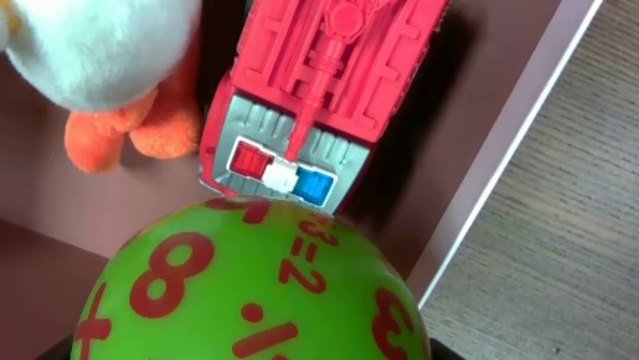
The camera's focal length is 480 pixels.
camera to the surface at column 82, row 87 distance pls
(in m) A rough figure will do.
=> Approximately 0.13 metres
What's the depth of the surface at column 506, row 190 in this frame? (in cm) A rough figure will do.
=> Approximately 21 centimetres
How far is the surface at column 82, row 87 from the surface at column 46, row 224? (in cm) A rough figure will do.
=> Approximately 12 centimetres
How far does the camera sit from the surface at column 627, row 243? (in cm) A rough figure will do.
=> Approximately 22 centimetres
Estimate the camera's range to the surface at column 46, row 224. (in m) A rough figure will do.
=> Approximately 0.22 metres
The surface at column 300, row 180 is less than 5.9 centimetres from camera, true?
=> No
